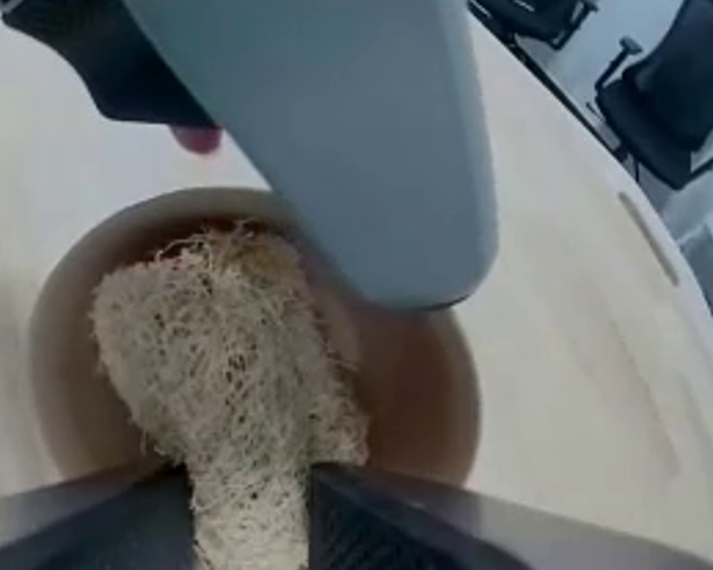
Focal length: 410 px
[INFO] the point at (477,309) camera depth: 27 cm
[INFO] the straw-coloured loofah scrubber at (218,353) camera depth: 10 cm
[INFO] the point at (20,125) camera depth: 18 cm
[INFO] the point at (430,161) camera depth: 5 cm
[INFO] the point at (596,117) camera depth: 199 cm
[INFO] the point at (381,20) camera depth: 3 cm
